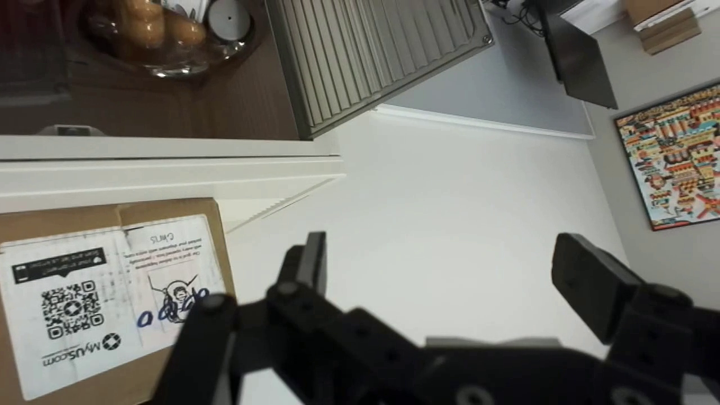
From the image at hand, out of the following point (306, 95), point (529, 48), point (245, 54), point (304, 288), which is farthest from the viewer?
point (529, 48)

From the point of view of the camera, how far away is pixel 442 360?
83mm

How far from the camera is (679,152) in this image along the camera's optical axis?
2135mm

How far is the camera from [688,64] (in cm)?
209.0

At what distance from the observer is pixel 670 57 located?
2130mm

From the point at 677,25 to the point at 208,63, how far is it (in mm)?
2441

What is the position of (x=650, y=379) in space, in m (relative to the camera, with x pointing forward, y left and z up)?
(0.077, -0.054, -0.033)

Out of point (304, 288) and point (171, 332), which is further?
point (171, 332)

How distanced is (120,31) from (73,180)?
27.0 centimetres

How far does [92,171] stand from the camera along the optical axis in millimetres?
262

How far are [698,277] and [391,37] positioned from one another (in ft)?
8.28

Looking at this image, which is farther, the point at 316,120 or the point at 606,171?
the point at 606,171

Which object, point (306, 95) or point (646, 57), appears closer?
point (306, 95)

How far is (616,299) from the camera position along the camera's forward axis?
0.411 ft

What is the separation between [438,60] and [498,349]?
0.28 metres

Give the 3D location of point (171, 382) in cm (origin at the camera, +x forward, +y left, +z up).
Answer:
(8.2, 3.8, -3.6)

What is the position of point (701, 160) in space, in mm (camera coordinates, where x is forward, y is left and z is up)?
(2088, -1717, 218)

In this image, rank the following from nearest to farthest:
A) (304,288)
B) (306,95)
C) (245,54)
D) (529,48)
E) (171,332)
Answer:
1. (304,288)
2. (171,332)
3. (306,95)
4. (245,54)
5. (529,48)

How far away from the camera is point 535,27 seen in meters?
1.87

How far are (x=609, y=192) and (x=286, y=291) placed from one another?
103.78 inches

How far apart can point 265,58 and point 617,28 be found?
245.0cm

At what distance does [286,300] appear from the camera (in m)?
0.11

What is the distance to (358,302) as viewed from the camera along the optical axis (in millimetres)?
912
